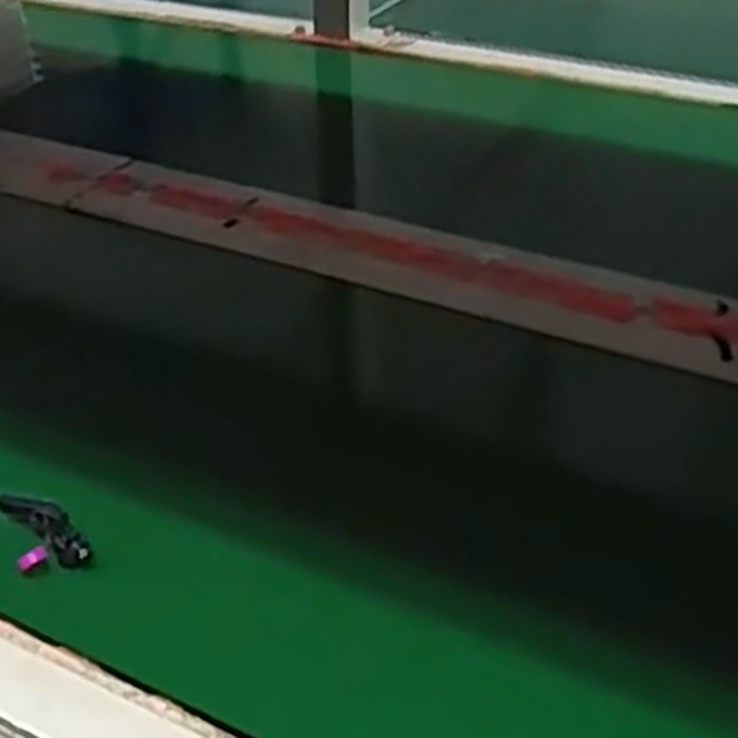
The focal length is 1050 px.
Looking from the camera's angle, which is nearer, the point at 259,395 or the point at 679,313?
the point at 679,313

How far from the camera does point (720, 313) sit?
59.5cm

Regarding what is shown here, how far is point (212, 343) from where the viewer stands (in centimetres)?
142.6

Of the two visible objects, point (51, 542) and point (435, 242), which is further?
point (435, 242)

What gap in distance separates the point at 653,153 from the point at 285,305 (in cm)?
58.4

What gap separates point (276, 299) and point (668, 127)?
0.596 metres

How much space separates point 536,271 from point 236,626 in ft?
0.898

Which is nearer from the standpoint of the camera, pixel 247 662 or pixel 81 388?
pixel 247 662

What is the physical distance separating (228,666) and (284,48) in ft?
2.209

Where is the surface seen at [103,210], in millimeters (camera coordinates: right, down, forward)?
(-183, -109, 717)

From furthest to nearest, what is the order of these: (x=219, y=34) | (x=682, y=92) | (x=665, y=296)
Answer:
(x=219, y=34) → (x=682, y=92) → (x=665, y=296)

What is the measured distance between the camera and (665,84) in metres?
0.913

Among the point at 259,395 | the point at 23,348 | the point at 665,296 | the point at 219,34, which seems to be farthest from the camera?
the point at 259,395

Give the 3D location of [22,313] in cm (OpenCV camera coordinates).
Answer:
(-43.0, -6.9, 128.5)

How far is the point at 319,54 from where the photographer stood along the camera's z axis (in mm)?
1008

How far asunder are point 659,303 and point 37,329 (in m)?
0.920

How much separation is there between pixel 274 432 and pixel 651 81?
79.7 centimetres

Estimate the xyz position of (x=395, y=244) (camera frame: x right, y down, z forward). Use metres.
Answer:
(0.017, -0.080, 0.677)

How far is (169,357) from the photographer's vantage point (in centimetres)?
143.2

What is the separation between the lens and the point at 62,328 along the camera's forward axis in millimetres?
1328

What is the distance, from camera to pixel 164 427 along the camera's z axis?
4.917 feet

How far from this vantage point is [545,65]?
36.72 inches

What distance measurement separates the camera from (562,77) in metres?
0.920
